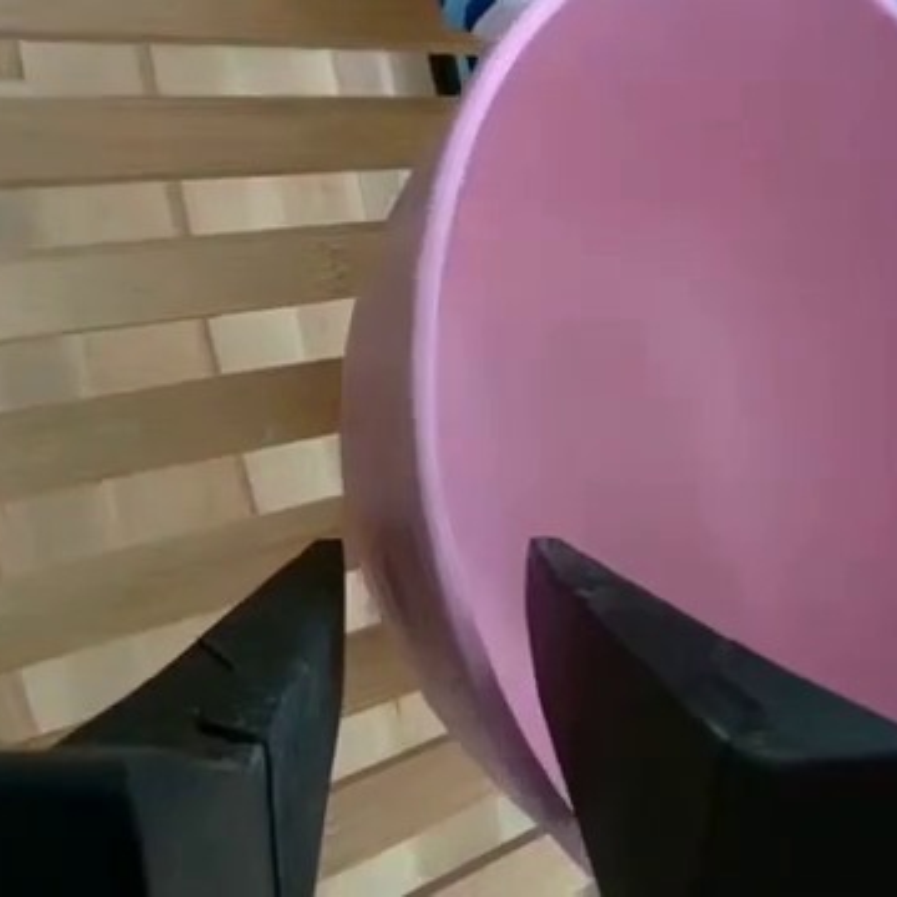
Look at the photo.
- Relative to the gripper's current aim, how far over and up or down is the plain pink round bowl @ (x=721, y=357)? Answer in a sentence.
- Correction is 62 millimetres to the right and 12 millimetres up.
- What's the along-axis gap between the gripper tips and the plain pink round bowl? Tell me briefly.
- Close to 73 millimetres.
